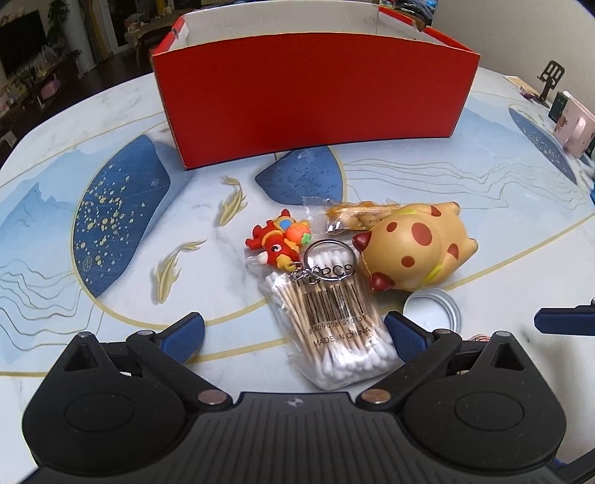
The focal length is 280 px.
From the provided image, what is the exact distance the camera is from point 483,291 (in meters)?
0.163

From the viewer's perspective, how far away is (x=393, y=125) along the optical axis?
0.769 ft

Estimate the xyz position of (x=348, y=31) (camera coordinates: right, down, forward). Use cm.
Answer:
(7.8, -31.4, 30.8)

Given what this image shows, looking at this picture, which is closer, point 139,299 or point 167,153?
point 139,299

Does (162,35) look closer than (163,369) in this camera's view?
No

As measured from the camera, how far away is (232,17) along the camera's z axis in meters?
0.261

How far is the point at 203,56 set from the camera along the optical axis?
142 mm

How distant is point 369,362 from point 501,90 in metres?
0.627

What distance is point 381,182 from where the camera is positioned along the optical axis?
21.7cm

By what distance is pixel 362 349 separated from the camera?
126 millimetres

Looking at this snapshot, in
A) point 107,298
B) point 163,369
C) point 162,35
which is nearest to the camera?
point 163,369

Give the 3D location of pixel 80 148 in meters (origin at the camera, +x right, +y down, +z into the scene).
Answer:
(-0.275, -0.128, 0.262)

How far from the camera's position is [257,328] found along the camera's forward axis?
153 millimetres

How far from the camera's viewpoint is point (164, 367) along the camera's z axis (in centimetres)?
7.2

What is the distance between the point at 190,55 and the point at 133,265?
5.85 inches

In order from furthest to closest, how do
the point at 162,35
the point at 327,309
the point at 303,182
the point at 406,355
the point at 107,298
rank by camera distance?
the point at 162,35 > the point at 303,182 > the point at 107,298 > the point at 327,309 > the point at 406,355

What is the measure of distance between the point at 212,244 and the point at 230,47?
13.4 centimetres

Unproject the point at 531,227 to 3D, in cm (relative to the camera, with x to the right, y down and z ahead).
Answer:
(23.0, -2.0, 19.6)

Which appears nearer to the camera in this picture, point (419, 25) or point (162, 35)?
point (419, 25)

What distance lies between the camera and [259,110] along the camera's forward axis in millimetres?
193

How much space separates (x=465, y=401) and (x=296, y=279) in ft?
0.361

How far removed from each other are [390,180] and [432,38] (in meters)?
0.189

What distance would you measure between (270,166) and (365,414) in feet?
0.673
